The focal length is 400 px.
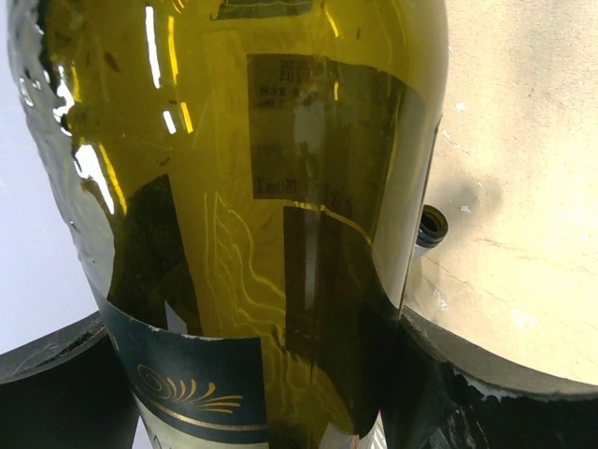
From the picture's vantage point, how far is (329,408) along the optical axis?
8.8 cm

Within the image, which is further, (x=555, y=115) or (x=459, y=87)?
(x=459, y=87)

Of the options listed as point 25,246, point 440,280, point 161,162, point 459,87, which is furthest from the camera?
point 25,246

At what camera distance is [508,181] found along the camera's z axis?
0.26 metres

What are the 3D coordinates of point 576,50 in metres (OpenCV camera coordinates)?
(0.141, -0.088, 0.208)

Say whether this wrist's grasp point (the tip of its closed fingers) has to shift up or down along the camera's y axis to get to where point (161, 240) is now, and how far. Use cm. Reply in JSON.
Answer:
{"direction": "up", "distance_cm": 2.4}

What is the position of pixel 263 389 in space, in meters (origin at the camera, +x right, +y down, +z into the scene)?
(-0.007, 0.033, 0.079)

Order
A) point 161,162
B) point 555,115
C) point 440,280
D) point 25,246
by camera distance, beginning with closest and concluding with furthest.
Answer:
point 161,162
point 555,115
point 440,280
point 25,246

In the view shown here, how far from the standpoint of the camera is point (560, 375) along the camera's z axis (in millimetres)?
269

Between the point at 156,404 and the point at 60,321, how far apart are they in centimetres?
63.8

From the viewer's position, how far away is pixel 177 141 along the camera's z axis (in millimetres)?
67

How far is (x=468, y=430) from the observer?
6.7 centimetres

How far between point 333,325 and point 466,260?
0.25 m

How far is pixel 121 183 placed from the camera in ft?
0.23

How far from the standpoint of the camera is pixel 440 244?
1.048 feet

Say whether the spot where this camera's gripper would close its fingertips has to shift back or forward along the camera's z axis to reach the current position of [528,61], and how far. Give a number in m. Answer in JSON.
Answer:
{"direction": "forward", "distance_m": 0.080}

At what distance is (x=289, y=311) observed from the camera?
0.08m

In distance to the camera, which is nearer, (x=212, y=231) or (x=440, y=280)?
(x=212, y=231)

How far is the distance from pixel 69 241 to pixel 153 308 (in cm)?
60.5

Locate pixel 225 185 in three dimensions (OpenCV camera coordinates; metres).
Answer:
(-0.013, -0.007, 0.069)

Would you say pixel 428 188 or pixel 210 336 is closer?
pixel 210 336

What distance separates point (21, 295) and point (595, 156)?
68.1 centimetres

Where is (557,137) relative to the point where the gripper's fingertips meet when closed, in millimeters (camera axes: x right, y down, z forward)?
(157, -75, 80)

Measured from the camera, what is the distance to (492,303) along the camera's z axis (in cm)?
29.6

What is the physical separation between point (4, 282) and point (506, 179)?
0.64 m

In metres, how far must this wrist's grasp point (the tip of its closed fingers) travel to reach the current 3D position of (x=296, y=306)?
0.07
